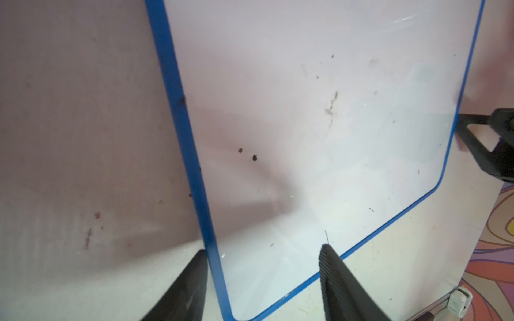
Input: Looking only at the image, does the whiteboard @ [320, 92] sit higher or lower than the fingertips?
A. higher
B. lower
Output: A
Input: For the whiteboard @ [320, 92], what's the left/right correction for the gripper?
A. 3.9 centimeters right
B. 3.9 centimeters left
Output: A
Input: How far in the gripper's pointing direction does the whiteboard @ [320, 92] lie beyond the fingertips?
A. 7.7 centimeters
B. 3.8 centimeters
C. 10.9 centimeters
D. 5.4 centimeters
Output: D
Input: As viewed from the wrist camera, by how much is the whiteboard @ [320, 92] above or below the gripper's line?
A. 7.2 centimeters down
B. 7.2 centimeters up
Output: B
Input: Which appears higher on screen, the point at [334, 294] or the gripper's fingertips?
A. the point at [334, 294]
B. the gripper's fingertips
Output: B
